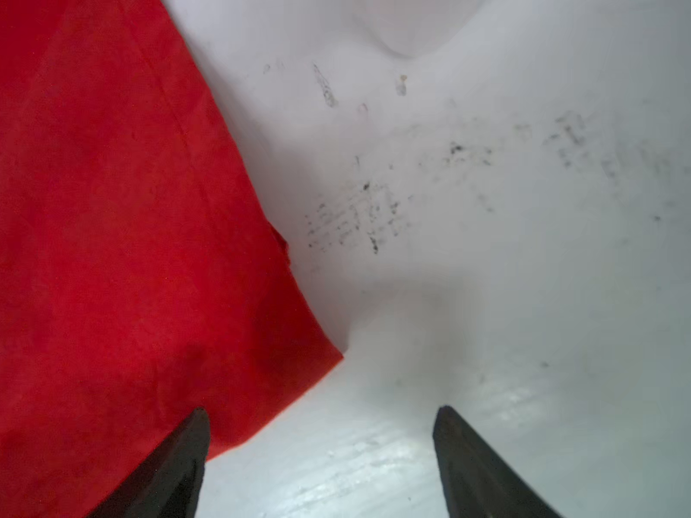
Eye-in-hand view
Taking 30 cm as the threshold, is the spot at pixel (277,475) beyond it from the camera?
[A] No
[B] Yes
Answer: [A] No
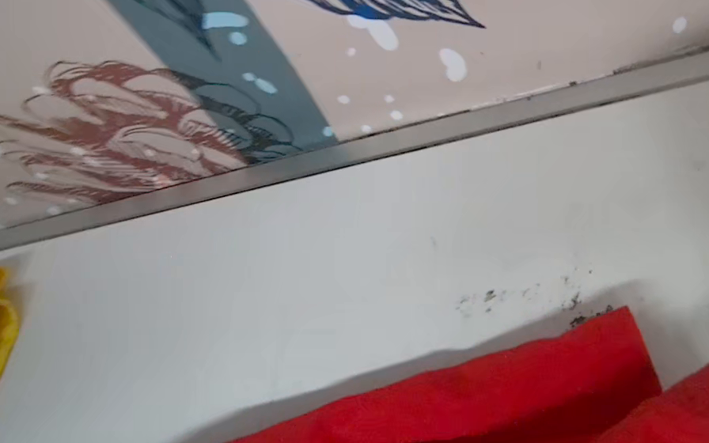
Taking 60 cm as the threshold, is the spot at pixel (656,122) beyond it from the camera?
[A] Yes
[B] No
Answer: [B] No
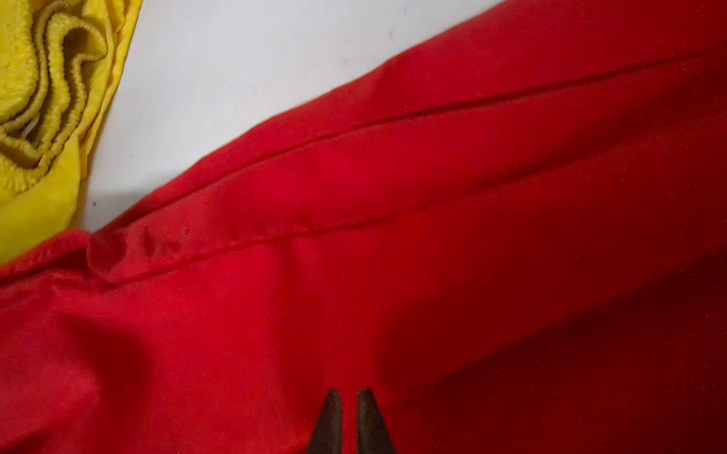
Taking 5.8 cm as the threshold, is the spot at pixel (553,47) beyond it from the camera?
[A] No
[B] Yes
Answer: [B] Yes
